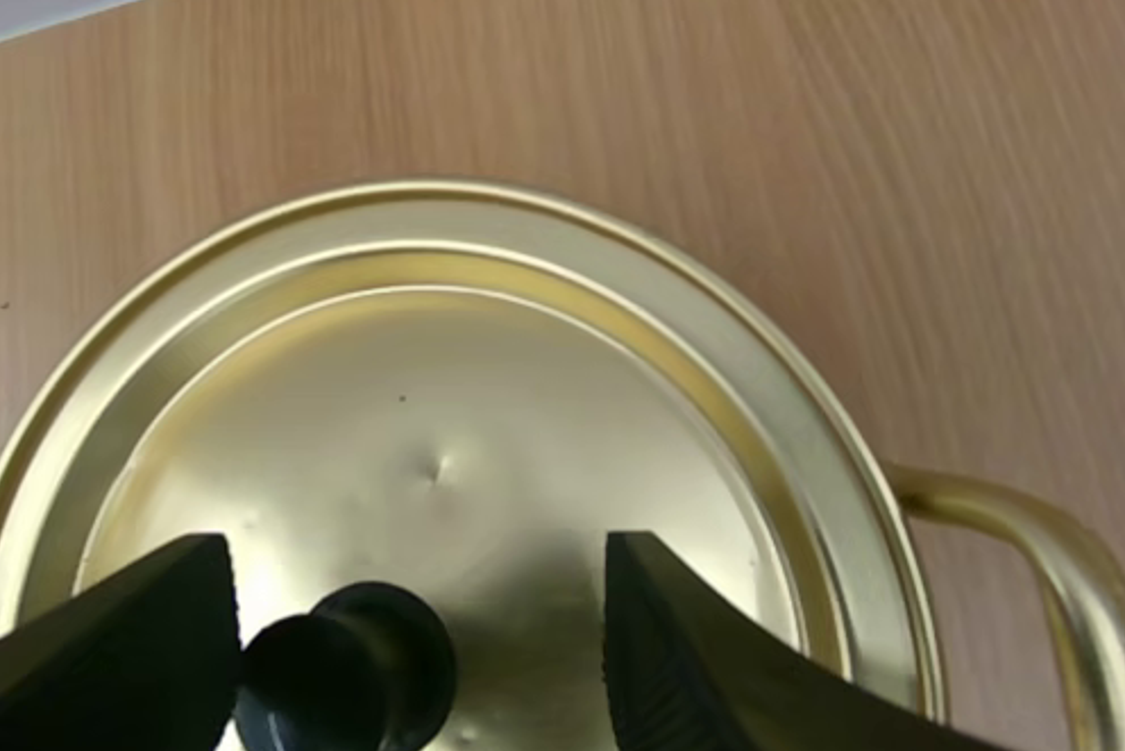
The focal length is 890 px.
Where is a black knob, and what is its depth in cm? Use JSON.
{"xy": [345, 688], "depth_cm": 11.9}
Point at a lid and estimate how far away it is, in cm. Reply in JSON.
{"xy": [577, 404], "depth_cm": 14.1}
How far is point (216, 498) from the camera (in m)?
0.154
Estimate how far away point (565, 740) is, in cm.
13.3
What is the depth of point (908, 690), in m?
0.123
